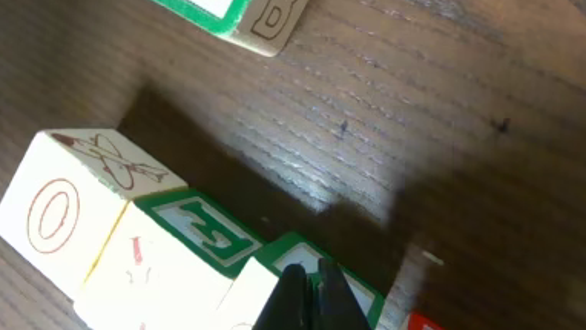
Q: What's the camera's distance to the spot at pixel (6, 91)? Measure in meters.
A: 0.160 meters
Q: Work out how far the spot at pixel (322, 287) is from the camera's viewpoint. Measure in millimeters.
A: 83 millimeters
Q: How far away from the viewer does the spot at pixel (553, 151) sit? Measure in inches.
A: 4.4 inches
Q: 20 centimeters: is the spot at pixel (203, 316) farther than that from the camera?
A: no
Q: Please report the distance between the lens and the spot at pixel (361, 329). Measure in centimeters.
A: 6.9 centimeters
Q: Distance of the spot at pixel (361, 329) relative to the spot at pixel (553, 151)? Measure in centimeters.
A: 7.0 centimeters
